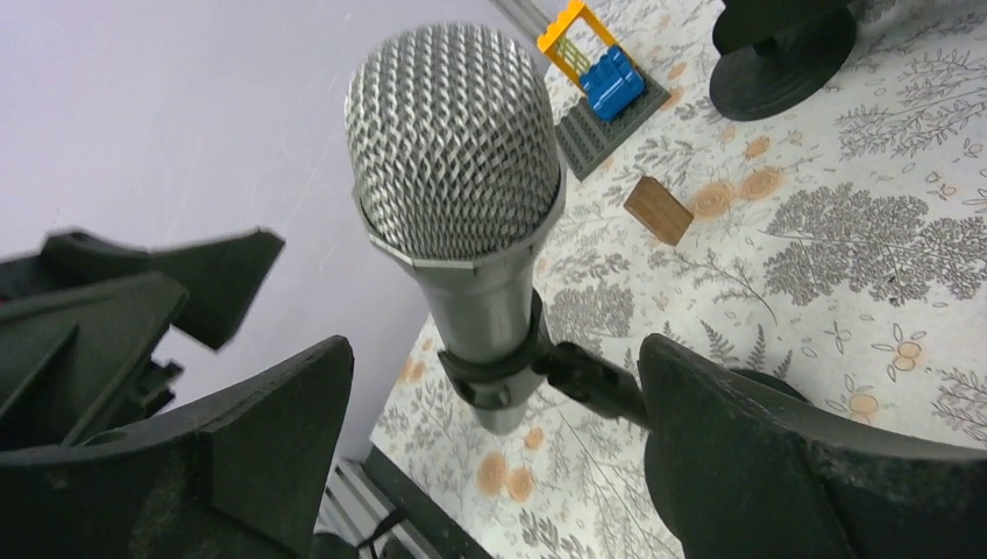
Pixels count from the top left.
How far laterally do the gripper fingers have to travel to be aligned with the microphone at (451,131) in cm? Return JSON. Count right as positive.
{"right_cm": -0.8}

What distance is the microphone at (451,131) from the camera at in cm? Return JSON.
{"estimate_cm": 9.2}

